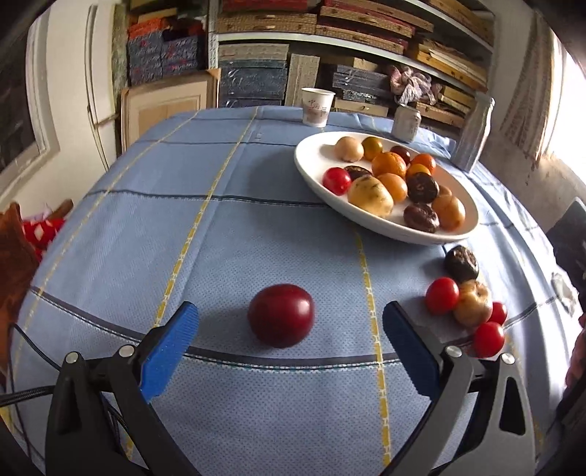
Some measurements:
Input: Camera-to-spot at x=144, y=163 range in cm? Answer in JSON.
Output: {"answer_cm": 28.1}
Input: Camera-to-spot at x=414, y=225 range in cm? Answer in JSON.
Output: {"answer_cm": 19.9}
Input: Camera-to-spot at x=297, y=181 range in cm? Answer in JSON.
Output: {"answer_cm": 27.4}
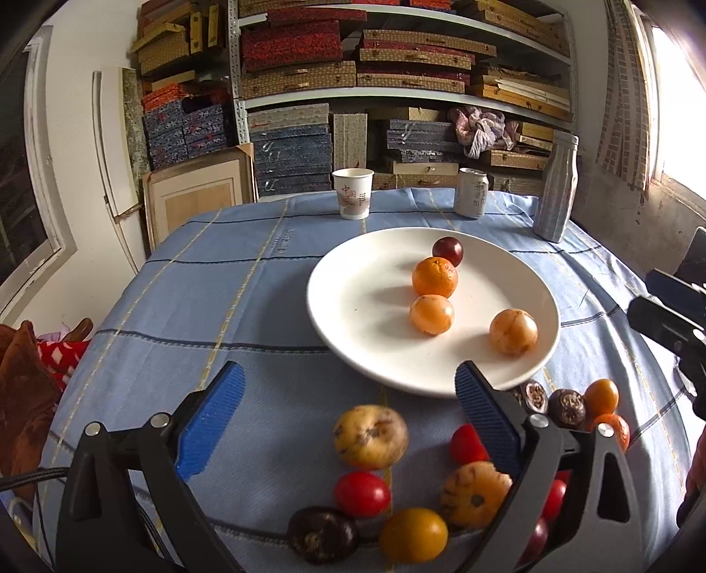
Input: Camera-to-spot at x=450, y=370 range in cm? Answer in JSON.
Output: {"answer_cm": 20.1}
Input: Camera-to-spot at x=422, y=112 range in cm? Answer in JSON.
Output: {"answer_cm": 110.7}
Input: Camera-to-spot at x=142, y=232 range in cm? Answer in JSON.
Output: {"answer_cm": 116.8}
